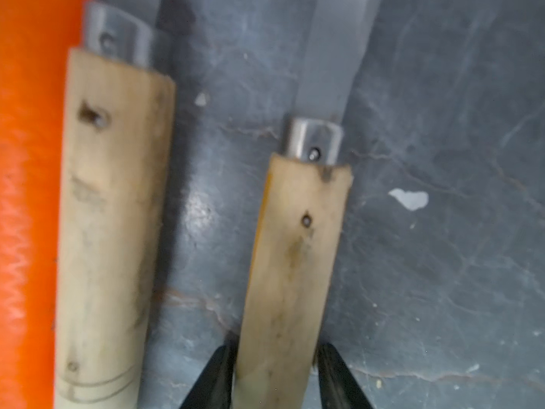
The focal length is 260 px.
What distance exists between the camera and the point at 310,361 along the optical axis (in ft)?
0.248

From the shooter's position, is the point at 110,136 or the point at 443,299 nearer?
the point at 110,136

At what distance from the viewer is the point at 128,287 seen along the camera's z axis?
0.065 metres

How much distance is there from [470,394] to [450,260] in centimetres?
5.9

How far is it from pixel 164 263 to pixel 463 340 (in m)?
0.108

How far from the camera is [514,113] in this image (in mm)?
67

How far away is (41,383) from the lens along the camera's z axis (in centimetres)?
7.7

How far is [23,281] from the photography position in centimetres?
6.7

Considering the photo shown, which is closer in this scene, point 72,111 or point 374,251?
point 72,111

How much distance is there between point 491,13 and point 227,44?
6.3cm

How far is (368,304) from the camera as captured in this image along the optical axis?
0.086m

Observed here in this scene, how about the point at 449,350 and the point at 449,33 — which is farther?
the point at 449,350

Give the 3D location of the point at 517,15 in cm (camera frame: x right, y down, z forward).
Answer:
(5.8, -4.1, 6.1)

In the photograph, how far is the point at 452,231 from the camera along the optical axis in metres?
0.077

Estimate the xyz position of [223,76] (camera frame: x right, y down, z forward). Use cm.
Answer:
(-1.2, -3.1, 6.7)

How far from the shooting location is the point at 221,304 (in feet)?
0.289

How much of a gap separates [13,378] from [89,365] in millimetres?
28
